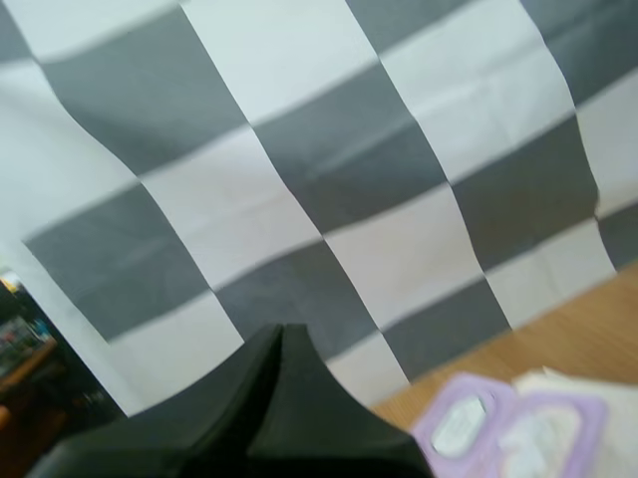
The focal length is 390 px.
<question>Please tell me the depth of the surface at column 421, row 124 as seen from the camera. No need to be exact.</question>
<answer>Estimated at 17in.</answer>
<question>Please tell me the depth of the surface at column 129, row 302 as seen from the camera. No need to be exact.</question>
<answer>Estimated at 19in.</answer>
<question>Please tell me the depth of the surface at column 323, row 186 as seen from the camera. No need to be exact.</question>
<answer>Estimated at 18in.</answer>
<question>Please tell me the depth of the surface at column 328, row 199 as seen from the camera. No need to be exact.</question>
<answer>Estimated at 18in.</answer>
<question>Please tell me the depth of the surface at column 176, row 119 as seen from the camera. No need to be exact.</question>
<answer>Estimated at 17in.</answer>
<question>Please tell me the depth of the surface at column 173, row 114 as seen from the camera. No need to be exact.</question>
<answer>Estimated at 17in.</answer>
